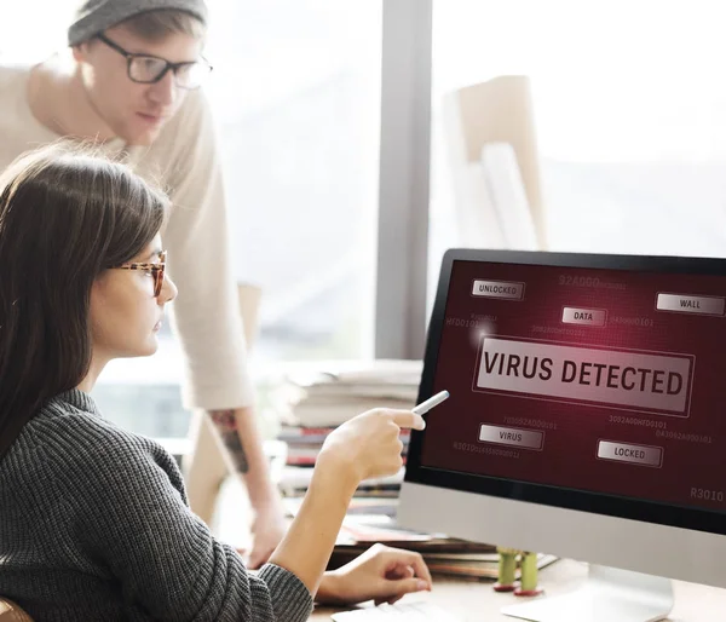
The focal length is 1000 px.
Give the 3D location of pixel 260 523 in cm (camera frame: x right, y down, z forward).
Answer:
(-18, 36, 171)

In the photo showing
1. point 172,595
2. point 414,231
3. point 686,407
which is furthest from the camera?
point 414,231

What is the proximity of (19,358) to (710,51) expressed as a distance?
4.56 ft

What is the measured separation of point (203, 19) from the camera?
1.73 meters

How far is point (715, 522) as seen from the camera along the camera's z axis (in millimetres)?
1212

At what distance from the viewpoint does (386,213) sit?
222 centimetres

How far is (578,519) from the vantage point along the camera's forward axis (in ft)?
4.24

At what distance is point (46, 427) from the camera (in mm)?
1083

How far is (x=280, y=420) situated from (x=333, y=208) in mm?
591

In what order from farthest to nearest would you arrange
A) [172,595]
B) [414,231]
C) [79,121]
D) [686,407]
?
[414,231], [79,121], [686,407], [172,595]

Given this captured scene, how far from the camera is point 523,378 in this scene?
4.54ft

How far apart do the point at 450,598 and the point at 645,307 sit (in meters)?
0.49

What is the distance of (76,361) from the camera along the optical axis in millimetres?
1133

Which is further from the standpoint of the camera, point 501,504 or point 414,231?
point 414,231

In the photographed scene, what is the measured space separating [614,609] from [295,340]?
1229mm

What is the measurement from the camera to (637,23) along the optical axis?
6.36 ft

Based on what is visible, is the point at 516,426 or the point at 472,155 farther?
the point at 472,155

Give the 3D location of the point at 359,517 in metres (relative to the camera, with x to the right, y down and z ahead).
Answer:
(-0.01, 0.36, 1.74)

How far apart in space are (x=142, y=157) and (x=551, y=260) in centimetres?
79

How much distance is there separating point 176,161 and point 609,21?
89cm

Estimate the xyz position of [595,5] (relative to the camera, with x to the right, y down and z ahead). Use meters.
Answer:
(0.46, -0.61, 1.98)

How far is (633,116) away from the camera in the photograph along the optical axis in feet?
6.43

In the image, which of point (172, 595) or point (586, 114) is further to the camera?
point (586, 114)
